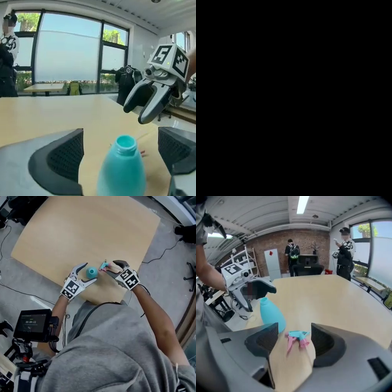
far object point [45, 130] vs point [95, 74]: Point [95, 74]
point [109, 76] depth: 2.80 m
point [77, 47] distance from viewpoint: 2.31 m
